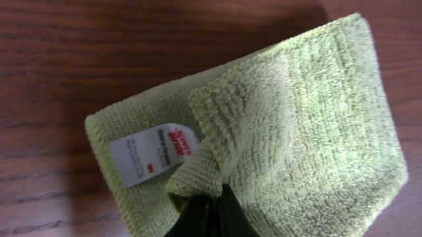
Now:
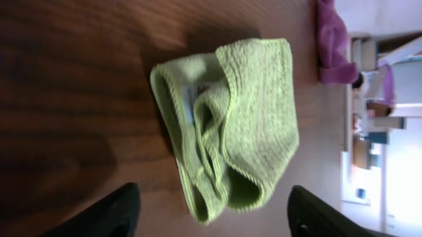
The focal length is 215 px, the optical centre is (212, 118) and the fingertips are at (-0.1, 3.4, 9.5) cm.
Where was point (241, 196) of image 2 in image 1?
out of view
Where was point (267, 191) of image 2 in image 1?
out of view
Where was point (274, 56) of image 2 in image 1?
[319, 56]
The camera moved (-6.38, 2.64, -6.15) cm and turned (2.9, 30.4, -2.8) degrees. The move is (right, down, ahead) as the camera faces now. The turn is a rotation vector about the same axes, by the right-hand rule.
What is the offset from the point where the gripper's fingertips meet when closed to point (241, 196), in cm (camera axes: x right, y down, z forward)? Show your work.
Same point in image 1: out of view, so can't triangulate
Depth by eye: about 14.7 cm
Right of the camera = (x - centre x) * depth / focal length = (241 - 212) * 14.7 / 215 = 2.0 cm
Down from the camera = (y - centre y) * depth / focal length = (196 - 118) * 14.7 / 215 = 5.3 cm
From the fingertips = (right, down, depth) - fingertips = (2.0, 5.3, 14.7) - (-0.1, 3.4, 9.5) = (2.1, 1.9, 5.2) cm
Would closing now pinch that exact spot? no
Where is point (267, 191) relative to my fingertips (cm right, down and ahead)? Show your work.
Same point in image 1: out of view, so can't triangulate
Depth by eye: about 14.8 cm
Right of the camera = (x - centre x) * depth / focal length = (267 - 212) * 14.8 / 215 = 3.8 cm
Down from the camera = (y - centre y) * depth / focal length = (191 - 118) * 14.8 / 215 = 5.0 cm
From the fingertips = (right, down, depth) - fingertips = (3.8, 5.0, 14.8) - (-0.1, 3.4, 9.5) = (3.9, 1.6, 5.3) cm
Would closing now pinch that exact spot? no
